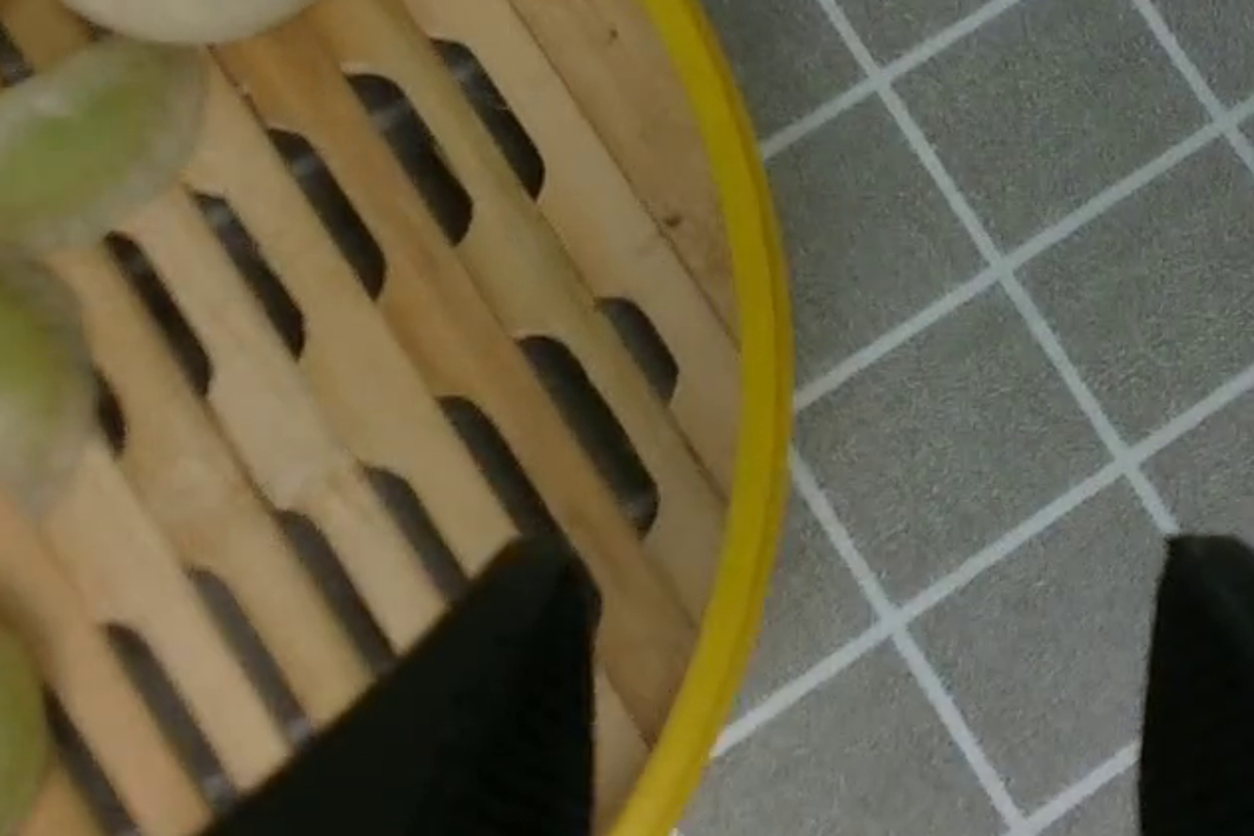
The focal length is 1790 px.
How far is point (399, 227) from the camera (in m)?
0.27
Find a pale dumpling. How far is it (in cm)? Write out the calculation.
Location: (50, 150)
Edge pixels: (26, 78), (110, 230)
Size in the image = √((110 − 26)² + (230 − 78)²) = 174 px
Actual size ≈ 2.4 cm
Depth = focal length × actual size ÷ size in the image = 1790 × 2.4 ÷ 174 = 24.7 cm
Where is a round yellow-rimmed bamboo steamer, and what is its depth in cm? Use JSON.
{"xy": [588, 60], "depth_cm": 26.8}
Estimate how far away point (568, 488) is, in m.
0.26
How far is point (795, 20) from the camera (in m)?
0.30
